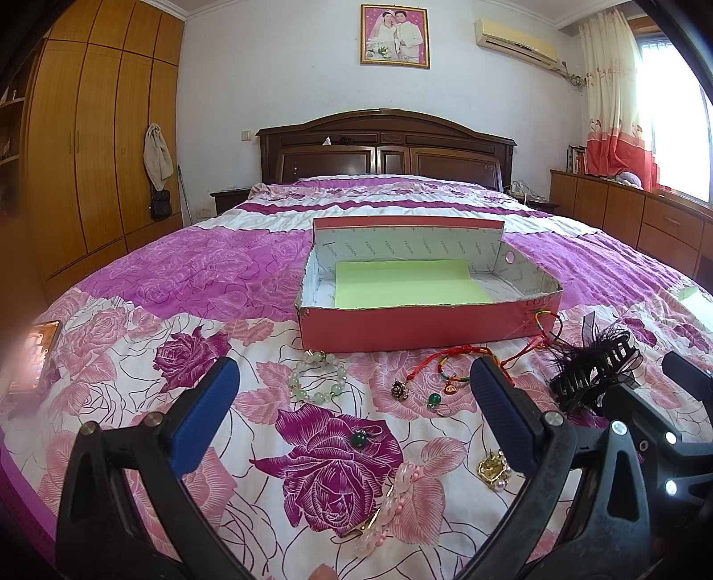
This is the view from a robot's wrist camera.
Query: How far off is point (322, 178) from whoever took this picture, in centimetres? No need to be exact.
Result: 164 cm.
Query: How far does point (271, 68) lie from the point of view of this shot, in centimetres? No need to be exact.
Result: 163 cm.
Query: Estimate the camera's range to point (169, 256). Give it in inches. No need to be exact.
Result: 18 in.
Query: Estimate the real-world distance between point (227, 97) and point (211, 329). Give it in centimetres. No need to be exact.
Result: 237 cm.
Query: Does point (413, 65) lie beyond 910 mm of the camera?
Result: Yes.
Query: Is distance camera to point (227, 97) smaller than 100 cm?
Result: No.
